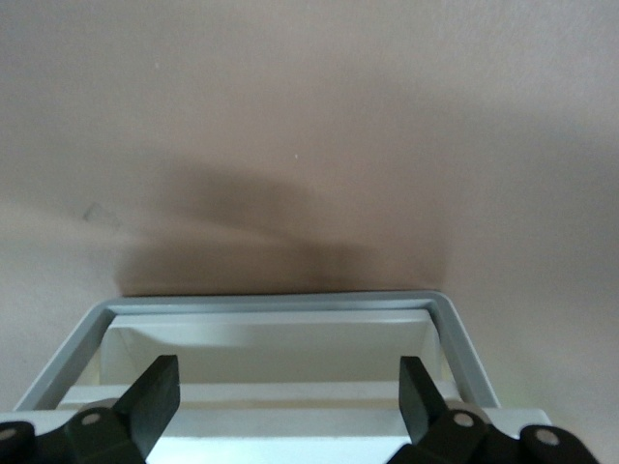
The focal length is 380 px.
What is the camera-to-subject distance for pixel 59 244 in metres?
0.288

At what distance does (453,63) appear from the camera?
21.2 cm

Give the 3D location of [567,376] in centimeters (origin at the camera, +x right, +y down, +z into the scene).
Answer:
(24.0, 13.2, 35.0)

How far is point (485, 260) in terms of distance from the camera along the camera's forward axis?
0.283 meters

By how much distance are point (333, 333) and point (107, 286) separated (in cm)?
19.0

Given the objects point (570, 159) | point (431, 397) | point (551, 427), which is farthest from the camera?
point (570, 159)

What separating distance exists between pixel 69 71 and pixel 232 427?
220 millimetres

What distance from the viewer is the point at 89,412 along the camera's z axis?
105 millimetres

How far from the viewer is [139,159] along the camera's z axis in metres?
0.249

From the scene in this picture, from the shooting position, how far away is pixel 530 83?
21.6 centimetres

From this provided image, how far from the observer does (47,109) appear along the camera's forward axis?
23.3 centimetres

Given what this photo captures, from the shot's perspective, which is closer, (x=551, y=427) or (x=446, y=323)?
(x=551, y=427)

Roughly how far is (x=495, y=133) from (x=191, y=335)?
0.264 meters

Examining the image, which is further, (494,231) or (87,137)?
(494,231)

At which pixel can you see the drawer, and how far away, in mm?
[272, 333], 296 mm

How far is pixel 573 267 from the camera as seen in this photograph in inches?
11.16

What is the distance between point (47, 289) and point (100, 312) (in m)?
0.061

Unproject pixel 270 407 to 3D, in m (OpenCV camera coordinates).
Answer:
(-0.026, 0.106, 0.230)
